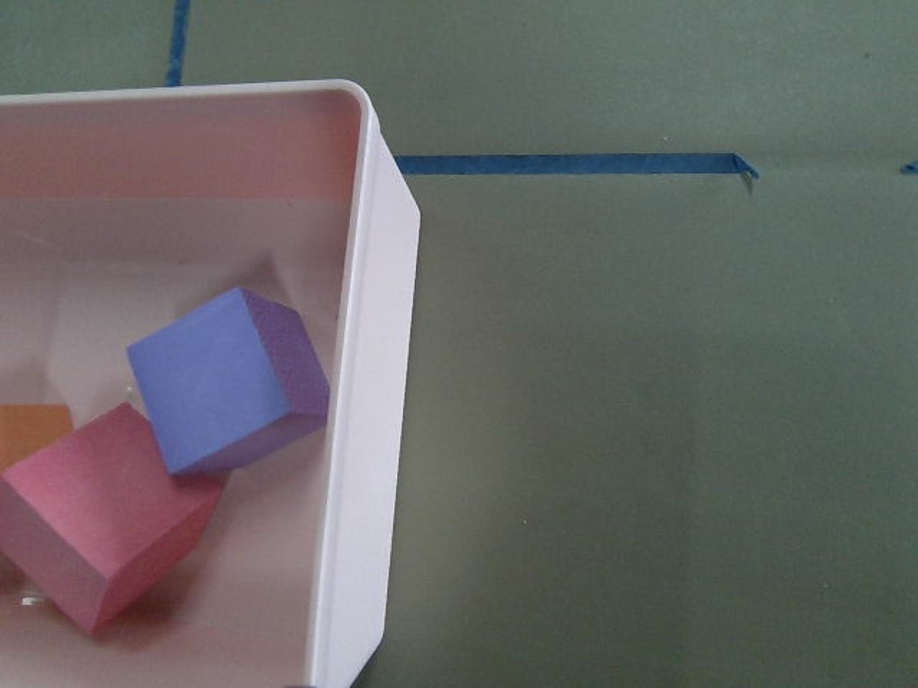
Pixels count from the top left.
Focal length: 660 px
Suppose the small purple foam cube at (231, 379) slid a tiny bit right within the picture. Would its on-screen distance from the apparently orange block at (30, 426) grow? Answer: yes
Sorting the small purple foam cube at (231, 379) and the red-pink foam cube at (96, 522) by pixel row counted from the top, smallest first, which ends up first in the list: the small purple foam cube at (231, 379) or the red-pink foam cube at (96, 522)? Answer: the small purple foam cube
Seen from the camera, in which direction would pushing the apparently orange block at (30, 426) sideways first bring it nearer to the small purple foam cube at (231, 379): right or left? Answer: right
